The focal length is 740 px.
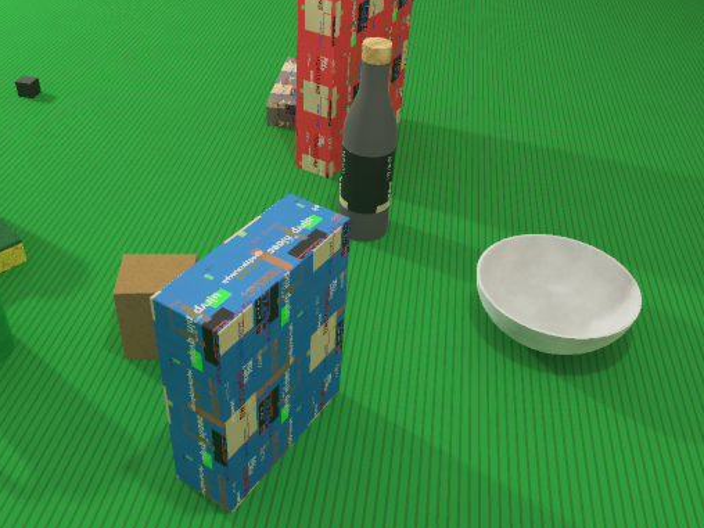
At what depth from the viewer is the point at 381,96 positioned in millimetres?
771

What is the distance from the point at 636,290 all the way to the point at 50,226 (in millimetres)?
652

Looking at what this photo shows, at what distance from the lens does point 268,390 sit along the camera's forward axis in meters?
0.55

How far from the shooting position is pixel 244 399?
52.4cm

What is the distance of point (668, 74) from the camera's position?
4.262 ft

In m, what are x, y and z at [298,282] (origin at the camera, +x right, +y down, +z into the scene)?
(-0.038, 0.013, 0.527)

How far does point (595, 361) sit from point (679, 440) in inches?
4.19

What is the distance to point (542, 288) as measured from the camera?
808mm

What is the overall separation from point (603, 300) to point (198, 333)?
47.4 cm

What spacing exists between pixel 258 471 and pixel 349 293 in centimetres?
25.5

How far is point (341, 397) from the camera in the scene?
0.68 meters

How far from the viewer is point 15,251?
0.79 m

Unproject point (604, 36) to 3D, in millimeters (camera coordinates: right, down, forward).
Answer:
(483, -435, 1423)

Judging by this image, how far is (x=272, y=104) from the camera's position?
3.470 ft

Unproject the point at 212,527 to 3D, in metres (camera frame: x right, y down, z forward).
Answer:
(-0.108, 0.204, 0.571)

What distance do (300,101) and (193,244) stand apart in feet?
0.76

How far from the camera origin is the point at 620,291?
765mm
